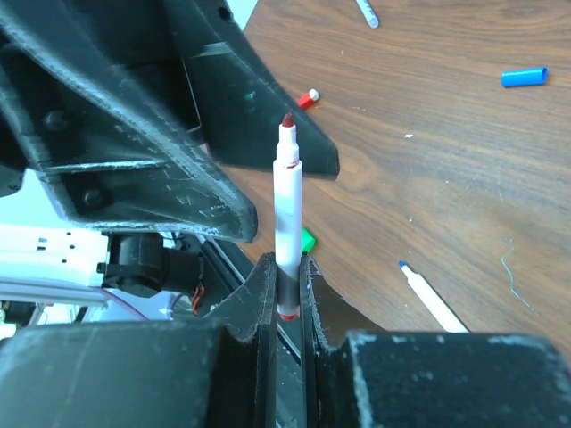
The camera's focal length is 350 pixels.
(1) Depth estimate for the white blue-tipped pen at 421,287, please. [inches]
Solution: 11.9 in, roughly.
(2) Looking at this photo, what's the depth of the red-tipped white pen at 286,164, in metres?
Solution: The red-tipped white pen at 286,164 sits about 0.107 m away.
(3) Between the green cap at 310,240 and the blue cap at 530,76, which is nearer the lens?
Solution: The blue cap is closer to the camera.
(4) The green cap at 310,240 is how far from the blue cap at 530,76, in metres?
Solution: I get 0.250 m.
